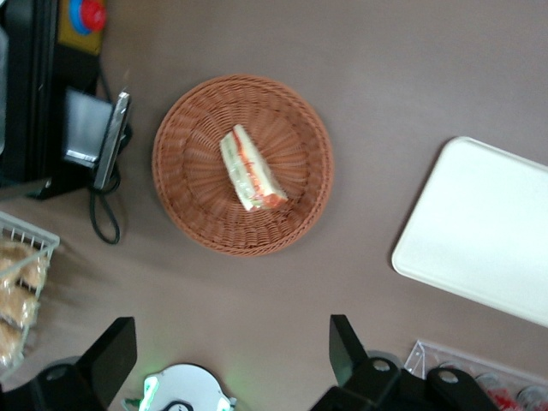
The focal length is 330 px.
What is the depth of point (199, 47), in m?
0.544
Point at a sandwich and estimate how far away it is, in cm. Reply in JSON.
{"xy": [250, 169], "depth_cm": 49.1}
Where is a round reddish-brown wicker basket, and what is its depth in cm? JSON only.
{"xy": [192, 205], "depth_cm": 59.1}
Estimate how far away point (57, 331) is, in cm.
70.4
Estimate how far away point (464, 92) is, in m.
0.541
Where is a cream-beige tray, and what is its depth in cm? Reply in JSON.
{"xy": [480, 231], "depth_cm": 59.7}
